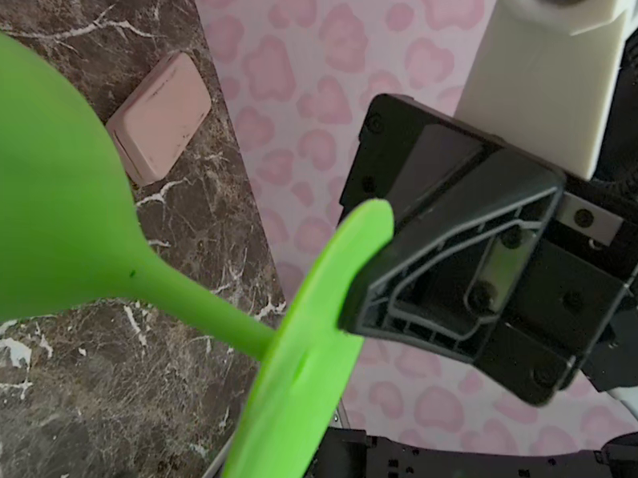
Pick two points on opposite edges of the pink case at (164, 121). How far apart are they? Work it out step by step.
Real size ≈ 7.3 cm
Endpoints: (132, 93), (187, 141)
Apparent size = √((187 − 132)² + (141 − 93)²) = 73 px
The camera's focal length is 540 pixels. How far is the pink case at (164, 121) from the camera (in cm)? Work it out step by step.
Distance from the camera = focal length × real size / apparent size = 540 × 7.3 / 73 = 54.0 cm
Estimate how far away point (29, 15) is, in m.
0.442
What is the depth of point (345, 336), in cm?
13.6
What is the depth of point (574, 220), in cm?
17.6
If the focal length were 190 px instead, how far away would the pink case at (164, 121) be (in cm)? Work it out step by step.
Distance from the camera = focal length × real size / apparent size = 190 × 7.3 / 73 = 19.0 cm
